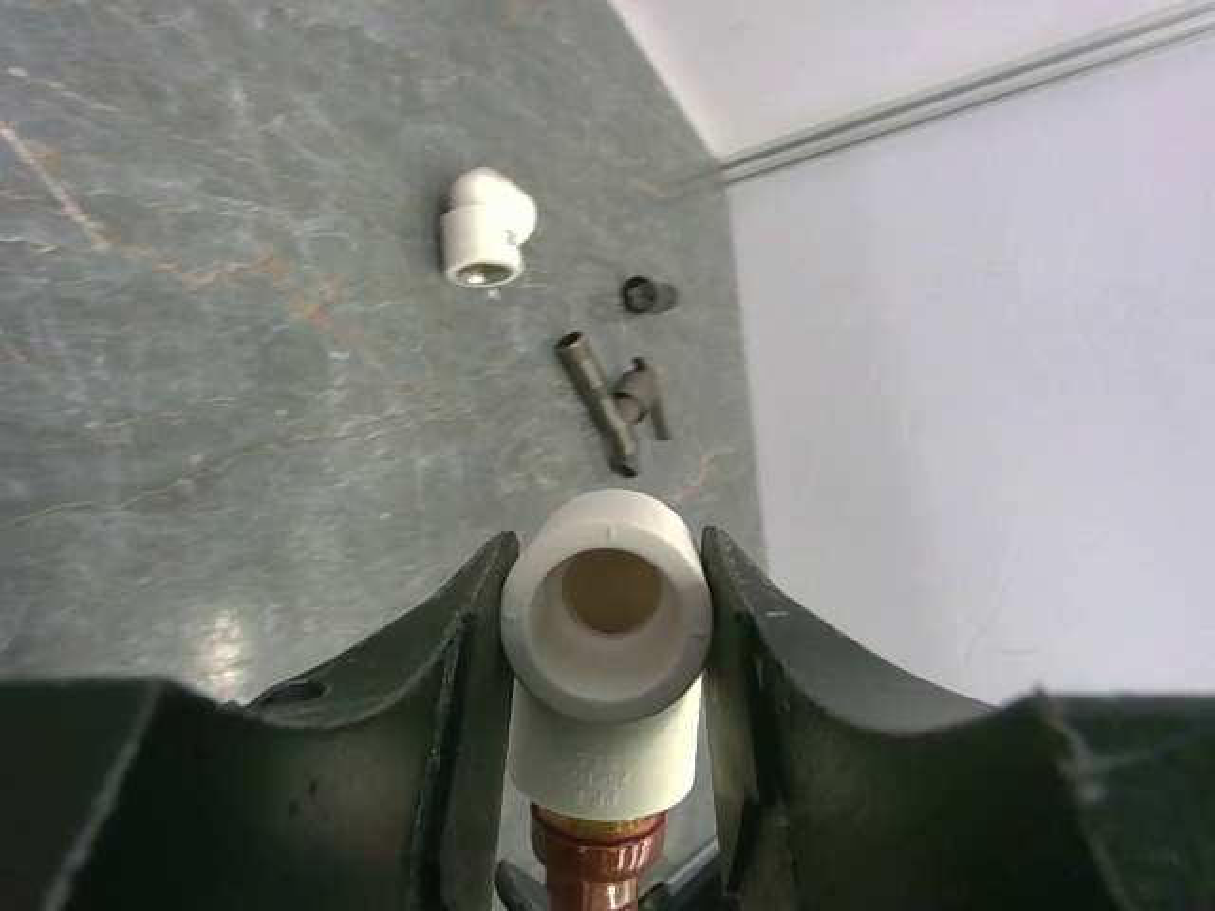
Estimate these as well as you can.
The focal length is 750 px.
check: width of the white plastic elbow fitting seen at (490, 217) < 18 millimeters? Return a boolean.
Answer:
False
